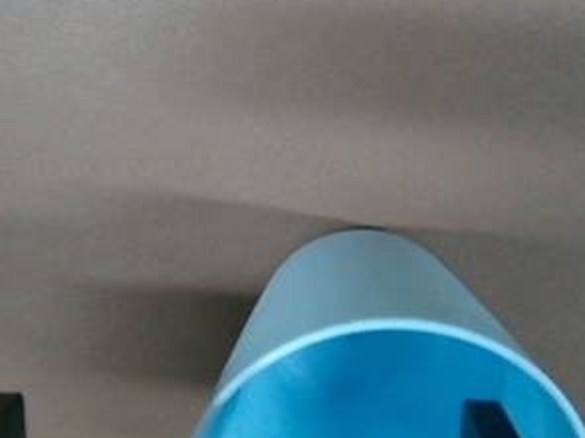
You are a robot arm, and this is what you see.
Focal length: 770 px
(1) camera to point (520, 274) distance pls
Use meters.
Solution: It's roughly 0.219m from the lens.
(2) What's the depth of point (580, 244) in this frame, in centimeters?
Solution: Estimated at 21.6cm.
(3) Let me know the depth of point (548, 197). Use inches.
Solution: Close to 8.3in.
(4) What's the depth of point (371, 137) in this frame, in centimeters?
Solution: Estimated at 20.8cm.
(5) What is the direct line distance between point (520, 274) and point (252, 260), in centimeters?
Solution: Around 7.6cm.
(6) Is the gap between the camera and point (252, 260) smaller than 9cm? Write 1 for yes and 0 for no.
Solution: 0
